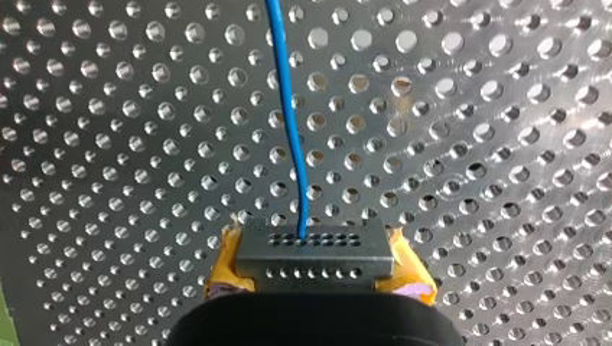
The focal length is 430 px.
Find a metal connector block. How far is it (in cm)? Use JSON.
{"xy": [332, 263], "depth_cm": 12.0}
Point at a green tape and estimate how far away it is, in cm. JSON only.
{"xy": [9, 329], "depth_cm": 33.0}
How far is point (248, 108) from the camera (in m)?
0.221
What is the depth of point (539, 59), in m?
0.190
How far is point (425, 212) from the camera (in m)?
0.230
